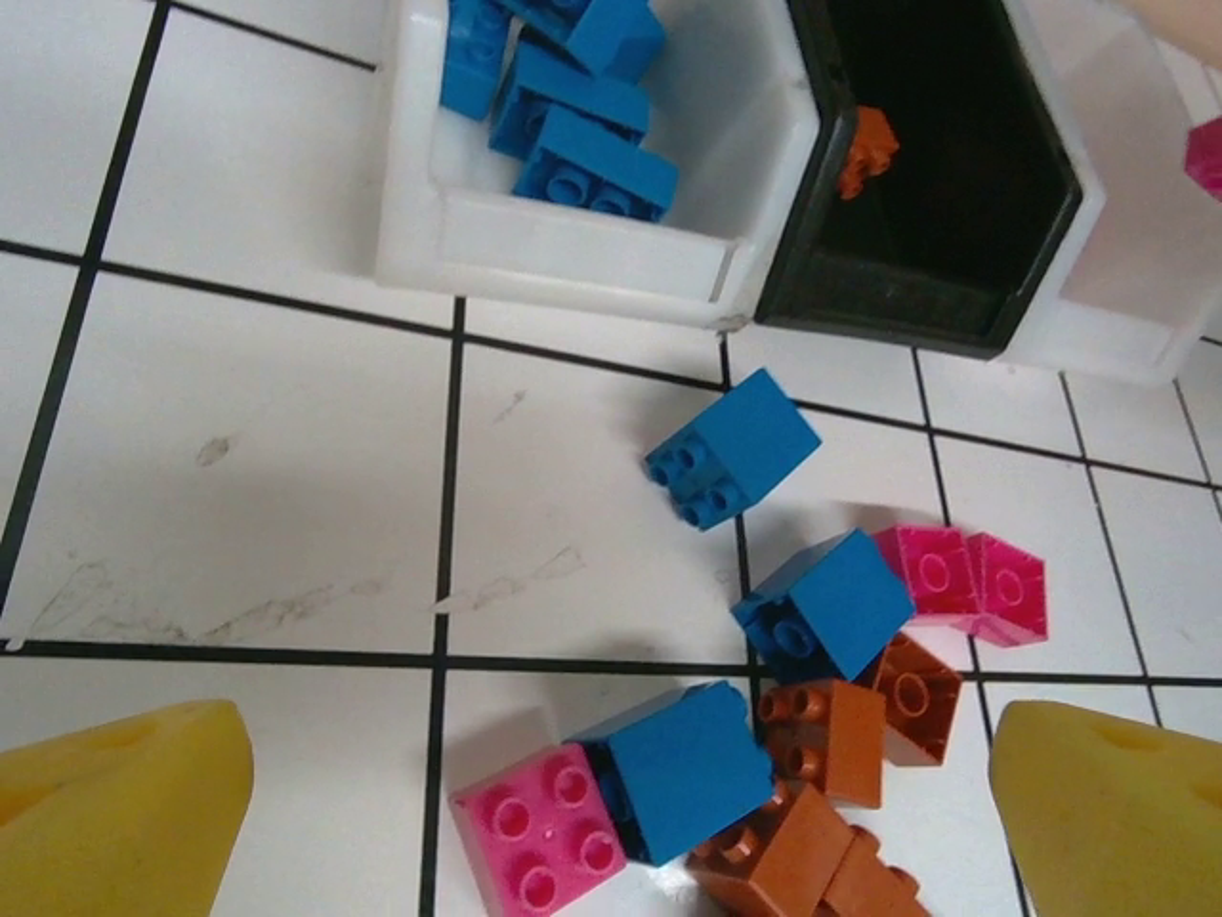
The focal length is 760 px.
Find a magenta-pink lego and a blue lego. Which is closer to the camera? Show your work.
Magenta-pink lego: at (537, 830), depth ~ 17.8 cm
Blue lego: at (718, 467), depth ~ 22.6 cm
Depths: 17.8 < 22.6
Closer: magenta-pink lego
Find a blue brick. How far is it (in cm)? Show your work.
Pixel: (829, 610)
Edges: (762, 659), (891, 570)
Size in the image = sqrt((891 - 762)**2 + (659 - 570)**2) = 157 px
Actual size ~ 4.9 cm
Distance = focal length * actual size / size in the image = 760 * 4.9 / 157 = 23.7 cm
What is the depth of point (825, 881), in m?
0.191
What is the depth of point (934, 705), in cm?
23.9
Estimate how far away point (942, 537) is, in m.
0.265
